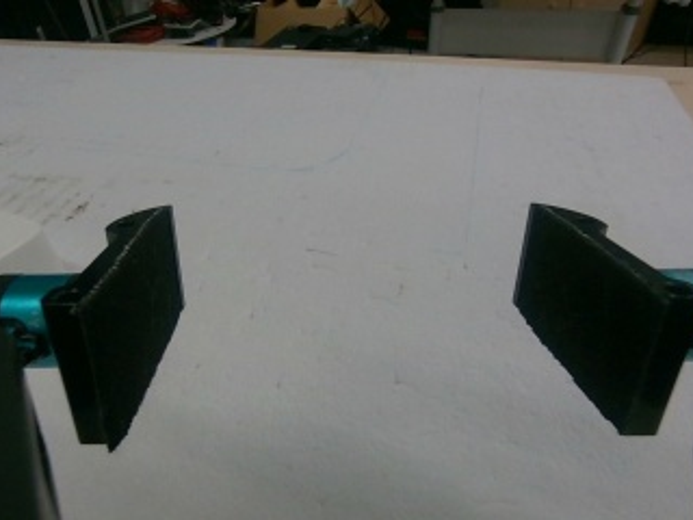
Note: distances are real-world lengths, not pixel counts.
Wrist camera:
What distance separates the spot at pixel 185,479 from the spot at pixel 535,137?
approximately 26.1 cm

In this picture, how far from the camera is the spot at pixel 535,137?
approximately 28.8 cm

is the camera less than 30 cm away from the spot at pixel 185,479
yes

